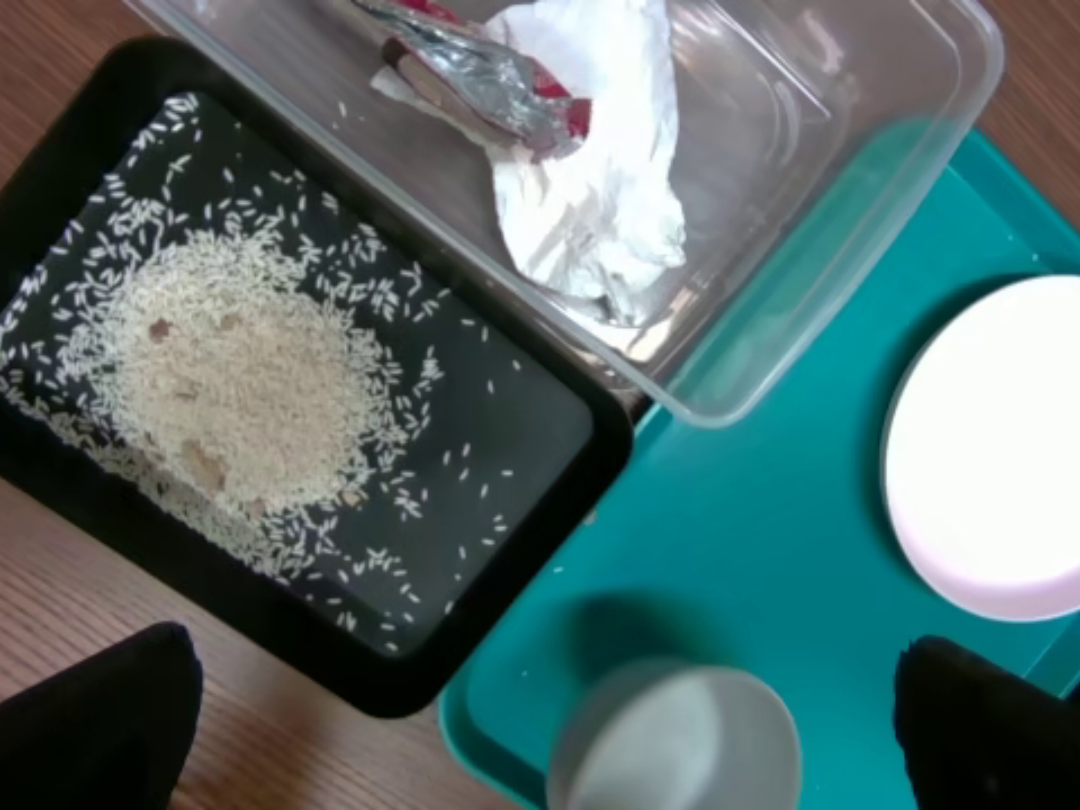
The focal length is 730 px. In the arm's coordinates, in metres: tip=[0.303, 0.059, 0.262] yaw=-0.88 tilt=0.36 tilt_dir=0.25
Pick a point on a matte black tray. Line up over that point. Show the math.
Matte black tray: at (496, 419)
Spot straight below the gripper: (462, 405)
Offset right in the picture ≈ 0.017 m
Offset up in the picture ≈ -0.008 m
Picture right, in the arm's axes = (cos(yaw), sin(yaw)) = (cos(-0.88), sin(-0.88)) = (0.637, -0.771)
Picture up, in the arm's axes = (-sin(yaw), cos(yaw)) = (0.771, 0.637)
Move = offset right × picture right + offset up × picture up = 0.017 × (0.637, -0.771) + (-0.008) × (0.771, 0.637) = (0.005, -0.018) m
New position = tip + move = (0.303, 0.059) + (0.005, -0.018) = (0.308, 0.041) m
Length of the move = √(0.005² + (-0.018)²) = 0.019 m
Lined up to begin with (within 0.02 m)? 0.019 < 0.02, so yes
